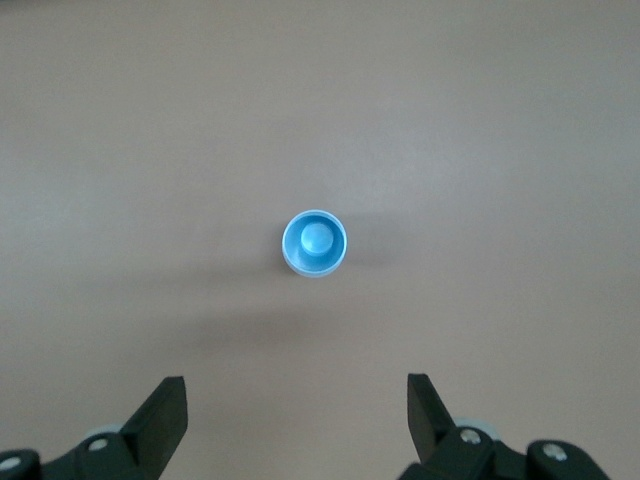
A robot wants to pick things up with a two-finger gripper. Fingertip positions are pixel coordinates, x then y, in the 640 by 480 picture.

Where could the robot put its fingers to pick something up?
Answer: [[283, 224], [348, 227]]

